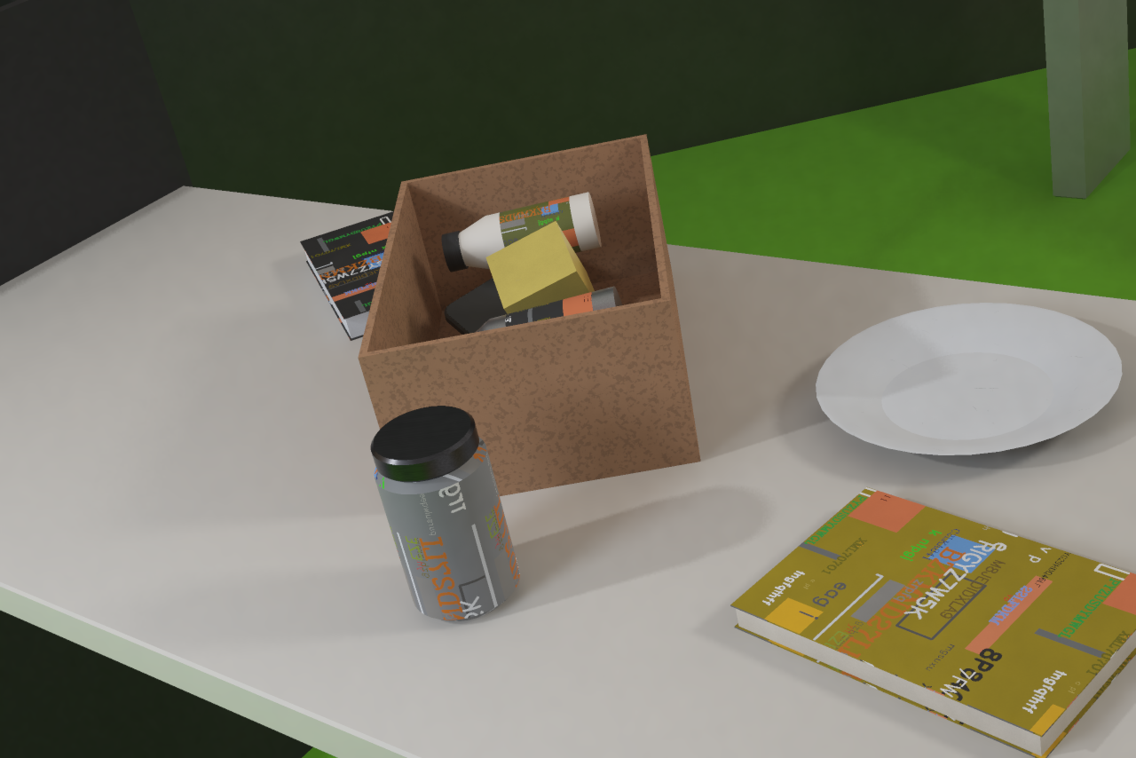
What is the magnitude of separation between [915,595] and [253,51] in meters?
2.877

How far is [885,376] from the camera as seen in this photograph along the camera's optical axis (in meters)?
1.033

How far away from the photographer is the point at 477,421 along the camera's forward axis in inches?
38.71

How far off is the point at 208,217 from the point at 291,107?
195.2 centimetres

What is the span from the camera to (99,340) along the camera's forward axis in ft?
4.505

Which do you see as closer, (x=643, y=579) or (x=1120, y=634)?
(x=1120, y=634)

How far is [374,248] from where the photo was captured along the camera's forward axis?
1.374 metres

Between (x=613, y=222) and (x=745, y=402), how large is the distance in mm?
248

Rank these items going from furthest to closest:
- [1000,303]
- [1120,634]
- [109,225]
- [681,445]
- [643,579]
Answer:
[109,225] > [1000,303] > [681,445] > [643,579] > [1120,634]

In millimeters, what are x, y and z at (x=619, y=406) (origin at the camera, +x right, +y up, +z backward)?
(33, -17, -978)

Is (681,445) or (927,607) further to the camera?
(681,445)

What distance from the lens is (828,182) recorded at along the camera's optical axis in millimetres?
3268

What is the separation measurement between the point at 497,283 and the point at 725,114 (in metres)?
2.611

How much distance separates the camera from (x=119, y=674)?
1.738 m

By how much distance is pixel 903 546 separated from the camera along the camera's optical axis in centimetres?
85.1

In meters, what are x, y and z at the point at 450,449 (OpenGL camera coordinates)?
(-0.066, -0.039, -0.848)

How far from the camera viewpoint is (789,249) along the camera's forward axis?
3.018 metres
